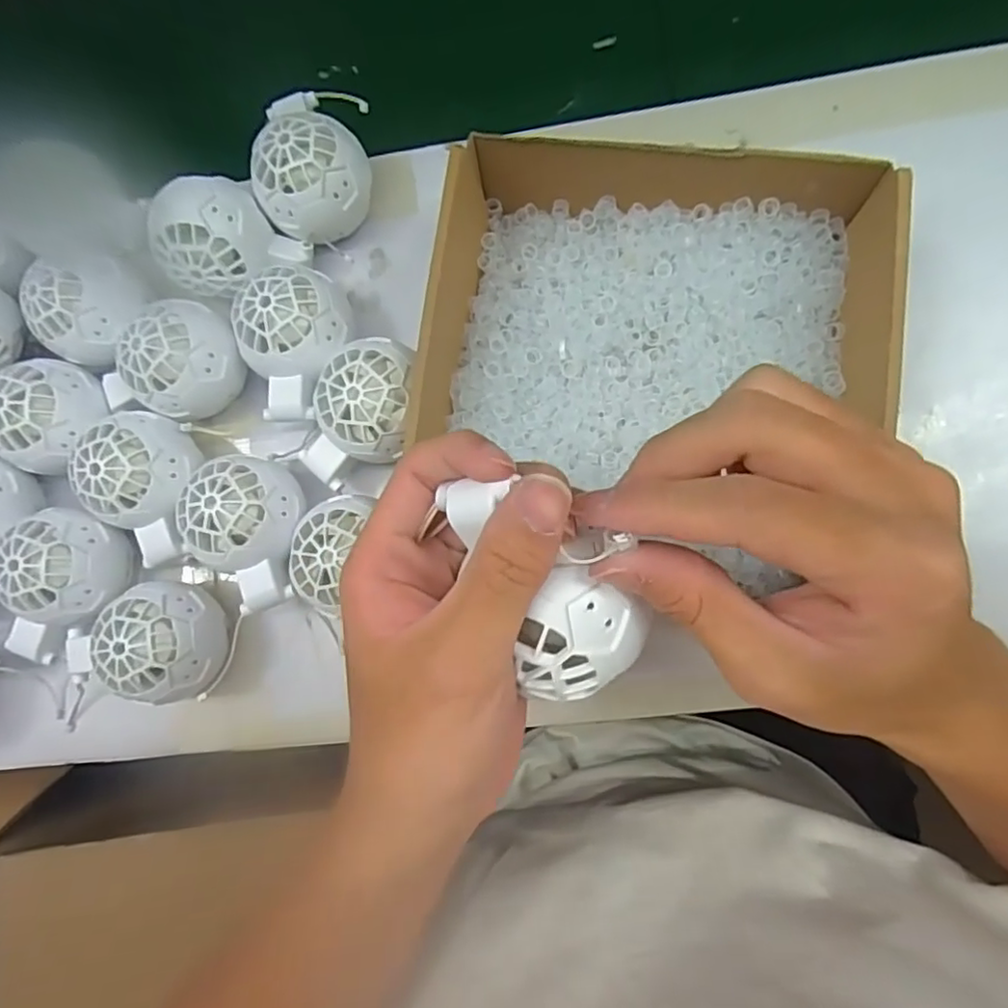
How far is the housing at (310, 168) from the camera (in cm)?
35.1
